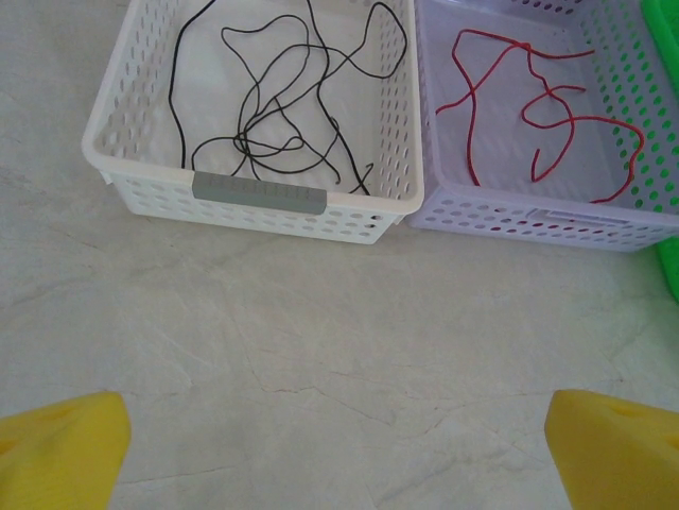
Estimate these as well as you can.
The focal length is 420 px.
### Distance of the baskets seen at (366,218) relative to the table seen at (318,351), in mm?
102

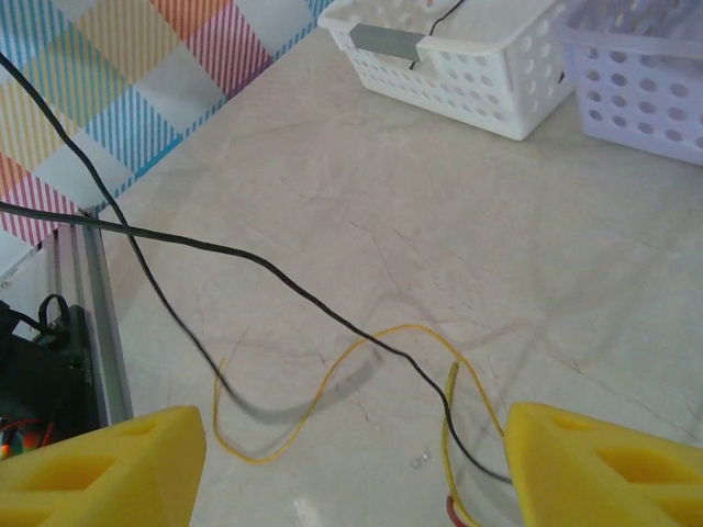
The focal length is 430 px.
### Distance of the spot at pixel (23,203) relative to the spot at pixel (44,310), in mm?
230

